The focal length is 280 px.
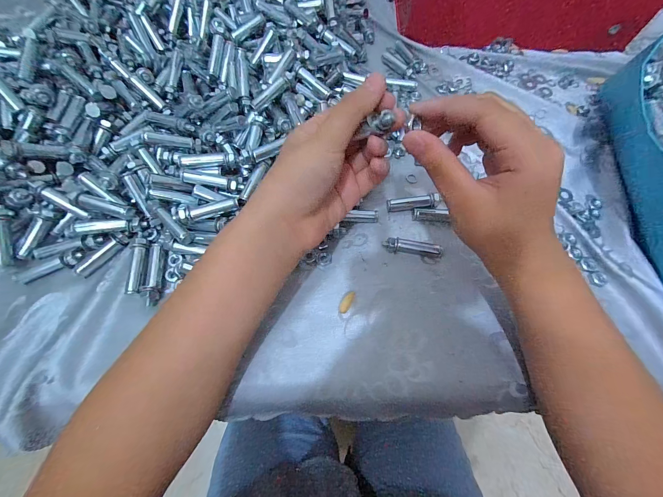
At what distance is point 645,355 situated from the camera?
24.1 centimetres

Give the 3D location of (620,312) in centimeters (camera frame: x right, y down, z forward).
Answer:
(25.6, 5.6, 25.2)

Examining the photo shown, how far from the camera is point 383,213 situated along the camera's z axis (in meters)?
0.283

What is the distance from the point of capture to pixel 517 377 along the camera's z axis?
23.1cm

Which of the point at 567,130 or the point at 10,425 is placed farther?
the point at 567,130

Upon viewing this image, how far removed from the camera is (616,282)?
253mm

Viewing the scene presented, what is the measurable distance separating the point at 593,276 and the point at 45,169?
506 mm

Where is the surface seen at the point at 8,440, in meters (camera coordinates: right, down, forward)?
(-0.242, 0.144, 0.213)

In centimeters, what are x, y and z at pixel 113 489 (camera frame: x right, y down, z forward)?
(-12.9, 14.2, 16.7)

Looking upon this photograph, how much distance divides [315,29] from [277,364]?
1.182 ft

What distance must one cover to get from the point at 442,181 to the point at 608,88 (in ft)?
1.127

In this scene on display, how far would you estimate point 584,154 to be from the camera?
31.3cm

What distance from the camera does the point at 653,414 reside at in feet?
0.590

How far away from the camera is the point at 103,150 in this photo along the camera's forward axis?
0.267m

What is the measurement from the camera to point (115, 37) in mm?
333

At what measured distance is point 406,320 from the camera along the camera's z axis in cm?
24.8

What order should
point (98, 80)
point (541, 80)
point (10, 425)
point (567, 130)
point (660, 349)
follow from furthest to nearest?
point (541, 80) → point (567, 130) → point (98, 80) → point (660, 349) → point (10, 425)

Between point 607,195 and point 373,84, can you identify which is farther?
point 607,195

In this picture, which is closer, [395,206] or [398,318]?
[398,318]

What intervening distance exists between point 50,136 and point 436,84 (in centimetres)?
40.4

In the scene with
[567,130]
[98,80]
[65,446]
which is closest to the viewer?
[65,446]

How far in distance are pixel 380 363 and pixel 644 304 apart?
0.232m

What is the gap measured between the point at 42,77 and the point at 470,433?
122.5 centimetres
